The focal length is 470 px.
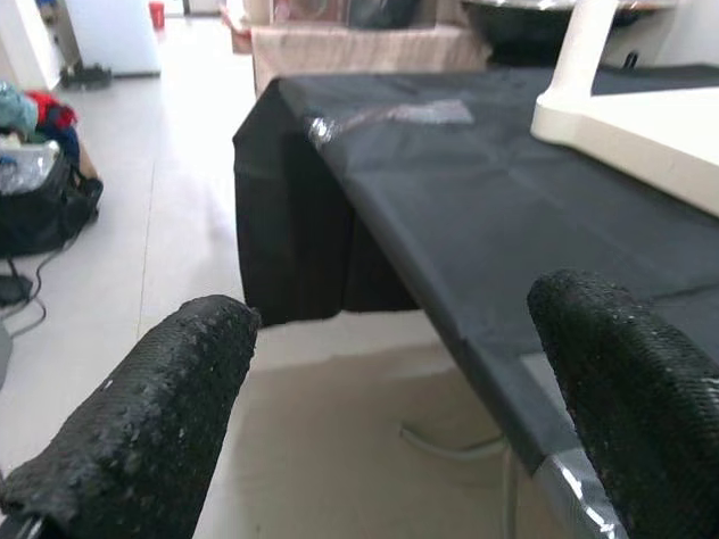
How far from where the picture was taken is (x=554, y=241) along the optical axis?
0.982ft

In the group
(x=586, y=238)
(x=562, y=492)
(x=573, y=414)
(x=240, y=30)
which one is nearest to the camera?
(x=573, y=414)

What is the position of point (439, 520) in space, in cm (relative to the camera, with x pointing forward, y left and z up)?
(85.7, -14.8, -46.0)

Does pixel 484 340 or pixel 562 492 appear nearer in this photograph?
pixel 562 492

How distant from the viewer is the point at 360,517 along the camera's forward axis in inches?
33.69

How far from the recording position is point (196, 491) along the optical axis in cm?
7.4

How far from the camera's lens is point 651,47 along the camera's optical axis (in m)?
0.979

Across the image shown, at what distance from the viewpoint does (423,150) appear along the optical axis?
16.64 inches

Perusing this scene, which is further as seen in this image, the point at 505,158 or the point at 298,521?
the point at 298,521

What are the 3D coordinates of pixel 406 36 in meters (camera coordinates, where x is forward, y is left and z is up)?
(1.172, -0.120, 0.581)

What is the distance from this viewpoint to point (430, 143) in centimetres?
43.7

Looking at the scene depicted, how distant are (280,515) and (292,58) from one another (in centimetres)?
99.1

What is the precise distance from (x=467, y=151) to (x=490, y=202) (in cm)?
10.1

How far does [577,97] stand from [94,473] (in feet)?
1.674

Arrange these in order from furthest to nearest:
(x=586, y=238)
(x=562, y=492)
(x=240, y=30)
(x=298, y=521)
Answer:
(x=240, y=30)
(x=298, y=521)
(x=586, y=238)
(x=562, y=492)

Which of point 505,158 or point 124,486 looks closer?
point 124,486

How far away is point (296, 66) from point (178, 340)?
1178mm

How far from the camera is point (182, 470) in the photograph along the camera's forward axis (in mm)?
69

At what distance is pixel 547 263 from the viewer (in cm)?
27.8

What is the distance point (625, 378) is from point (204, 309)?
72mm

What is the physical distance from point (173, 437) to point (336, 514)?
35.51 inches

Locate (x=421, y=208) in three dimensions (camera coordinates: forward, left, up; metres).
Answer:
(0.332, -0.045, 0.043)

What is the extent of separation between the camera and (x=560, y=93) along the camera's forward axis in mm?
461
